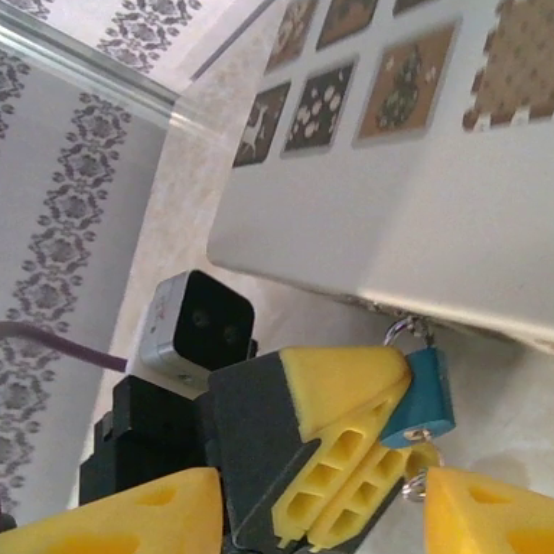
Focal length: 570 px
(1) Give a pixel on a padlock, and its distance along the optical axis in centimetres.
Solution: (423, 388), 16.8 centimeters
